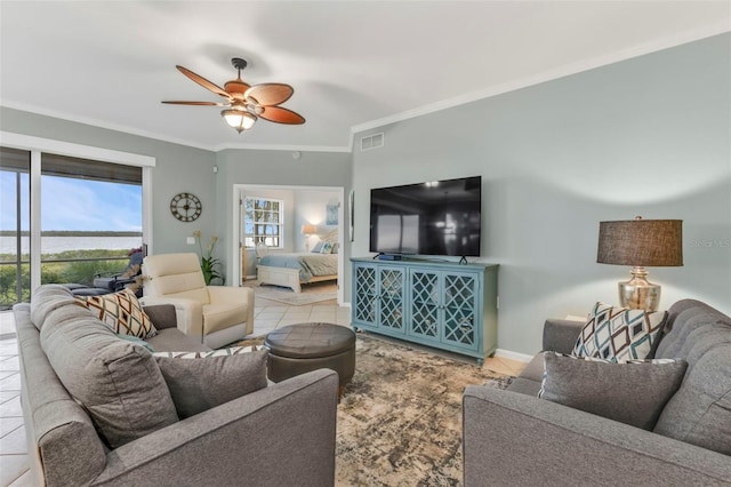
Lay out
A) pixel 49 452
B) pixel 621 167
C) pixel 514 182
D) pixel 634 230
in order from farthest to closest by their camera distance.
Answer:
pixel 514 182 > pixel 621 167 > pixel 634 230 > pixel 49 452

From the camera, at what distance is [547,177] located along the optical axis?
2844 mm

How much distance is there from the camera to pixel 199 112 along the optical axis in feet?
12.6

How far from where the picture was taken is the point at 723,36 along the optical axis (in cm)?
219

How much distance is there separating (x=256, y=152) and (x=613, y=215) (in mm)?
4701

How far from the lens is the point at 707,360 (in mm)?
896

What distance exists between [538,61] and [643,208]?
144 centimetres

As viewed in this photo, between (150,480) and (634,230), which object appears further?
(634,230)

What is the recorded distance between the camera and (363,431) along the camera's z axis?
188 cm

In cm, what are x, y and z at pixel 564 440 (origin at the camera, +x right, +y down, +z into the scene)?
(55, 54, 88)

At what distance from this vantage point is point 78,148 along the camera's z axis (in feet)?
13.2

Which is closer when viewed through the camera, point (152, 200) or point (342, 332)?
point (342, 332)

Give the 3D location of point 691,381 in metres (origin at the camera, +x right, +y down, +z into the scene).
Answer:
(0.93, 0.39, 0.91)

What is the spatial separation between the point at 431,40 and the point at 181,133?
387cm

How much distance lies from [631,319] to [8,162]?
5982mm

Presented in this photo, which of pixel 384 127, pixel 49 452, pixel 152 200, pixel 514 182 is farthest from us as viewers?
pixel 152 200

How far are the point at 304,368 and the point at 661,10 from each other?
3.25m

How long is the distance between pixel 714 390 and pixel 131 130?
5811mm

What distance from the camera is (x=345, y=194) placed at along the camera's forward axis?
5215 millimetres

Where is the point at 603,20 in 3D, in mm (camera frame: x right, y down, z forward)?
(1598, -1498, 2141)

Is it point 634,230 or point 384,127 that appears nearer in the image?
point 634,230

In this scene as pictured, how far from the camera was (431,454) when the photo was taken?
1.70 meters

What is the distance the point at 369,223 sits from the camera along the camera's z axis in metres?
4.09
